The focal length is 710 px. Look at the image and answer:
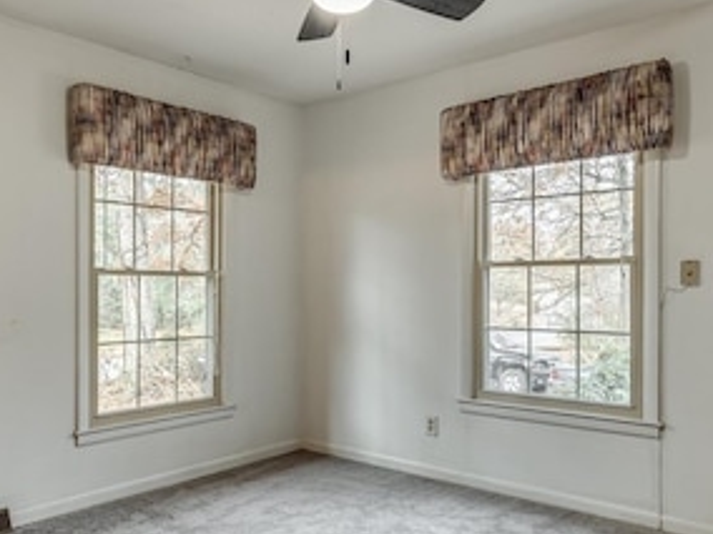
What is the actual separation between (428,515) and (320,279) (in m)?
1.91

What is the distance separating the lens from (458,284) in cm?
435

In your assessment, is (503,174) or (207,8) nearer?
(207,8)

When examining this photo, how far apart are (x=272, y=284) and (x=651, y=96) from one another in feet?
8.51

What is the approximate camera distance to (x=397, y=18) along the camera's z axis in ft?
11.8

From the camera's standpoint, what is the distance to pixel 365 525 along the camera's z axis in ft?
11.6

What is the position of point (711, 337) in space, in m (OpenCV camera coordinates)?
(1.66, 0.34, 3.44)

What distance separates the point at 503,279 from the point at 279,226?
5.32 ft

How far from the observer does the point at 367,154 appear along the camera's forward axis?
4799 millimetres

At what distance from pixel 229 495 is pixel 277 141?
2400 mm

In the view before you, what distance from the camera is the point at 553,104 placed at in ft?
12.6

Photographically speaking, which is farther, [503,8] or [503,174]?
[503,174]

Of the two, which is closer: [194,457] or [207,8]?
[207,8]

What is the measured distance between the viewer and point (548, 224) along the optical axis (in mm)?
4049

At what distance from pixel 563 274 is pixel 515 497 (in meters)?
1.28

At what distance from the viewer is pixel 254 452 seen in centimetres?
472

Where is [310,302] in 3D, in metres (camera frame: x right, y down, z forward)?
(-0.35, 0.26, 5.09)

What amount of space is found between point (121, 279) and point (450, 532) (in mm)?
2249

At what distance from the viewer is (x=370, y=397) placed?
474 centimetres

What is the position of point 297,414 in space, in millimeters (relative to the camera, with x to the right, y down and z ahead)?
(-439, 1072, 5054)

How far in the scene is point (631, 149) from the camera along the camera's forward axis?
11.8ft
